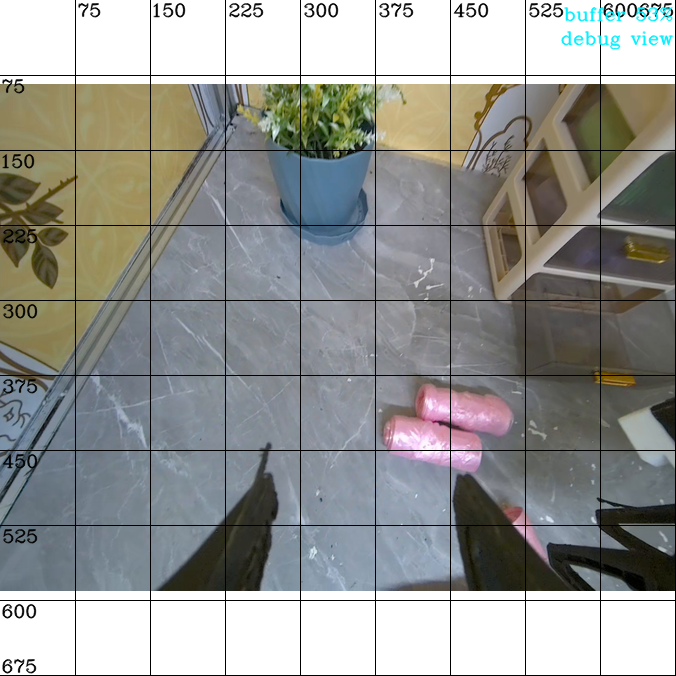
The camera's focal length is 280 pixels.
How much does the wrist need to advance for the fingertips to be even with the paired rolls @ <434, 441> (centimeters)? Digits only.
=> 15.2
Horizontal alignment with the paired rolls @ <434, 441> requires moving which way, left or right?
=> right
